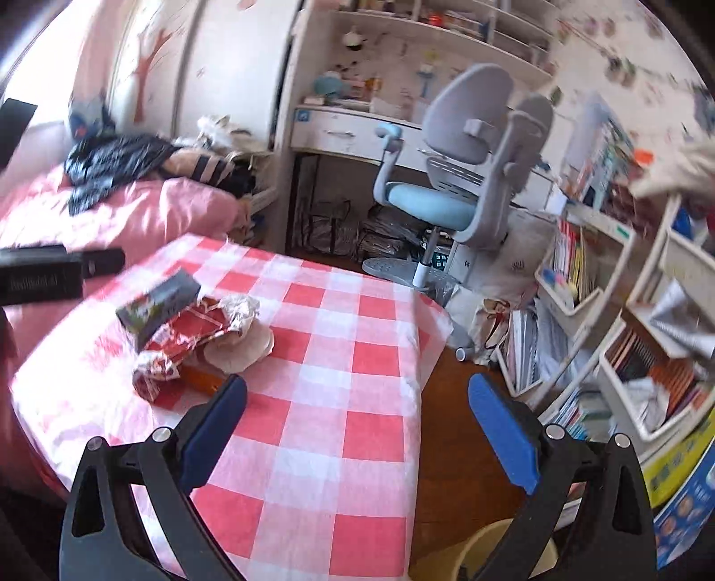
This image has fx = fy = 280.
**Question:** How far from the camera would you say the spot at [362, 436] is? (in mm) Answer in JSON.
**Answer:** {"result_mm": 237}

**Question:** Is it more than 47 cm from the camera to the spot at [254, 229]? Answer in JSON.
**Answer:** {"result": true}

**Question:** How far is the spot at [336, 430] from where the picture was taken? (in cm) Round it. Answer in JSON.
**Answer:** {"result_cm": 24}

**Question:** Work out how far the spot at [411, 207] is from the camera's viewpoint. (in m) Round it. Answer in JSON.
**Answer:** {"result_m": 0.72}

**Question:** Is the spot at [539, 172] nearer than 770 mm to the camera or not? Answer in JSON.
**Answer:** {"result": false}

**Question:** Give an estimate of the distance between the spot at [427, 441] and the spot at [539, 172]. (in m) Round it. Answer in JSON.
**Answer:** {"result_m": 1.25}

